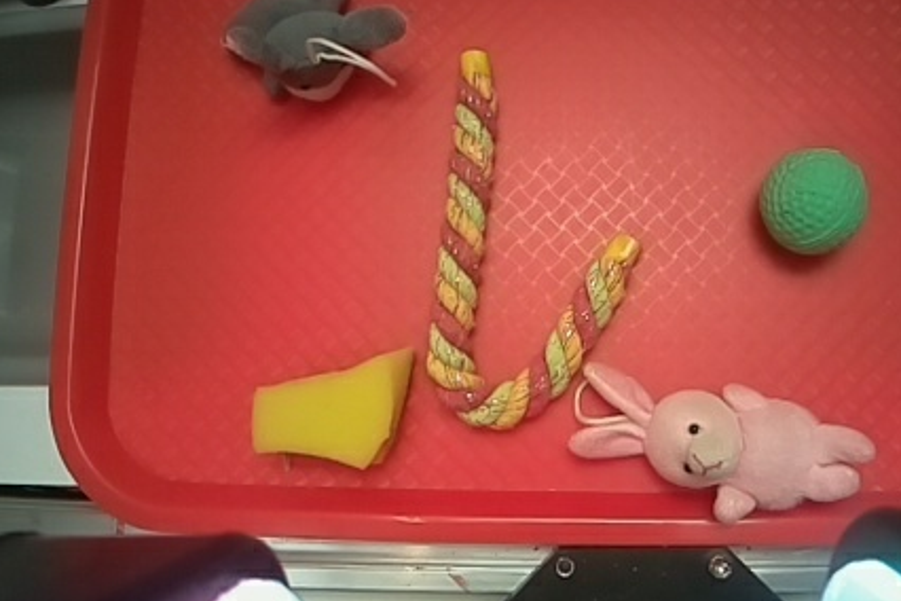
- Any idea how wide the ball at (815, 202) is? Report lengths in cm. Digits only.
= 4.1
- How far is the ball at (815, 202) from me, looking through this camera? Report lengths in cm. Digits only.
= 26.5
- Let me check the distance from the tray at (787, 41) to the ball at (815, 202). Report lengths in cm. Digits only.
= 8.7
